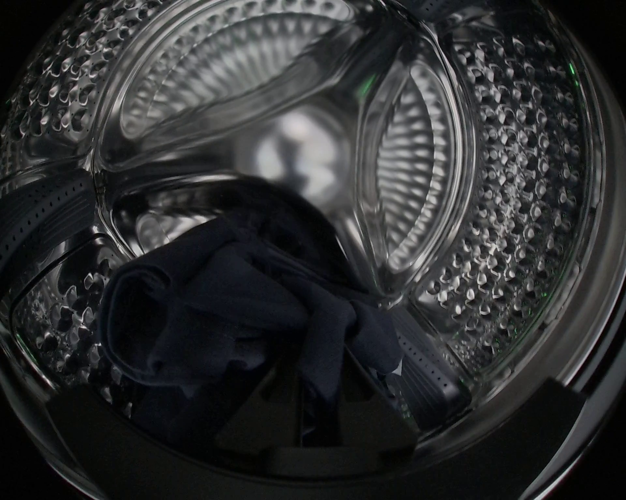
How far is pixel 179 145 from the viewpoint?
0.107 meters

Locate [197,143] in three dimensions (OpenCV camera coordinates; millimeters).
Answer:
(-97, -89, 109)

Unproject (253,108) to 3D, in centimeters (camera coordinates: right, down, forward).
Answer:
(-4.6, -10.9, 10.2)

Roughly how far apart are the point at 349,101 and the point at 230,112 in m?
0.096

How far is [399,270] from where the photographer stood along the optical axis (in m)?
0.239

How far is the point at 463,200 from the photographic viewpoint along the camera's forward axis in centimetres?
20.4

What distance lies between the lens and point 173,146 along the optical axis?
106mm

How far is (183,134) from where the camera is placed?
0.103 meters

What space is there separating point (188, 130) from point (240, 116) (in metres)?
0.048

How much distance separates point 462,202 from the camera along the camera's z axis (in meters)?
0.206

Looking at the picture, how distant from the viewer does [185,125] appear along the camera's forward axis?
0.328 ft

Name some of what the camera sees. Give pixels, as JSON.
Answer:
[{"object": "bunched navy garment", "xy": [215, 306]}, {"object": "perforated drum", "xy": [522, 163]}]

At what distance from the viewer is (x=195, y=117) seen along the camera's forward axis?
9.9 cm
